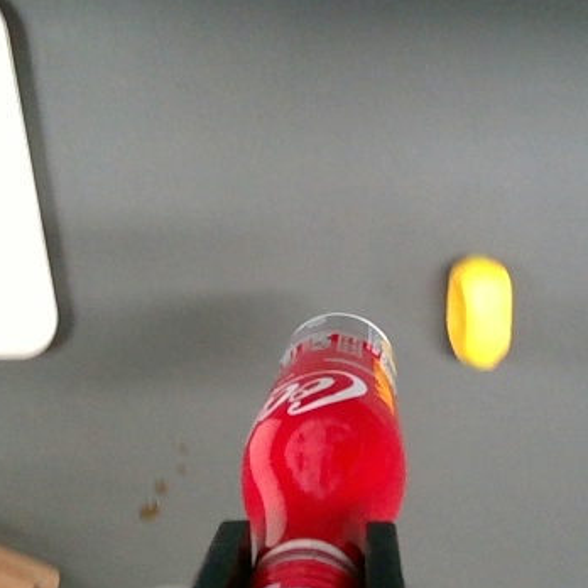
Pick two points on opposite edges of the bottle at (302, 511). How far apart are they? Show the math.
Real span ≈ 3.9 cm
Endpoints: (247, 510), (396, 514)
Span in pixels = sqrt((396 - 247)^2 + (514 - 510)^2) = 149 px
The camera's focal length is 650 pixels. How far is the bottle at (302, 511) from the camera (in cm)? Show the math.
Distance = focal length * real span / span in pixels = 650 * 3.9 / 149 = 17.0 cm
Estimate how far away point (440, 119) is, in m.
0.455
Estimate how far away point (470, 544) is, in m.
0.579
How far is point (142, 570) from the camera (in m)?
0.589
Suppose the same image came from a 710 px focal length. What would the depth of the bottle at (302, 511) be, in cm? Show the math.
Distance = focal length * real span / span in pixels = 710 * 3.9 / 149 = 18.6 cm
